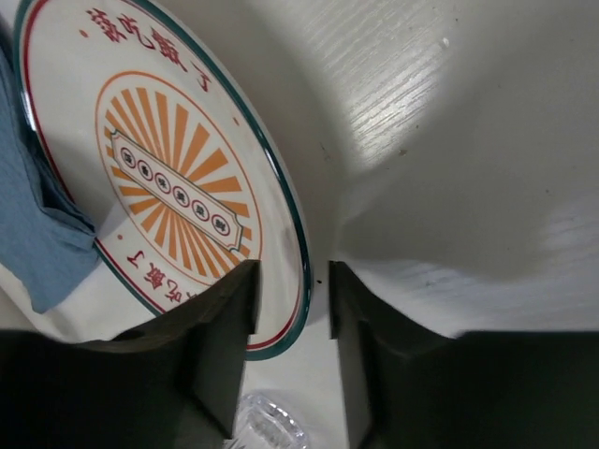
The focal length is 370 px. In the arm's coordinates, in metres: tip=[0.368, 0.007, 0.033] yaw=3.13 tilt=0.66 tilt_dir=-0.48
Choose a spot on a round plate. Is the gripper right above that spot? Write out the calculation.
Round plate: pixel (156, 145)
Where the gripper would land: (316, 248)
Gap right in the image ≈ -0.093 m
Gap up in the image ≈ 0.028 m
Image right, in the arm's axes = (cos(yaw), sin(yaw)) = (cos(3.13), sin(3.13)) = (-1.000, 0.012)
Image up, in the arm's axes = (-sin(yaw), cos(yaw)) = (-0.012, -1.000)
Move = gap right * image right + gap up * image up = -0.093 * (-1.000, 0.012) + 0.028 * (-0.012, -1.000) = (0.093, -0.029) m
New position = tip + move = (0.368, 0.007) + (0.093, -0.029) = (0.461, -0.022) m
Length of the move = sqrt(0.093^2 + (-0.029)^2) = 0.097 m
Lined up (within 0.02 m)? 0.097 >= 0.02, so no
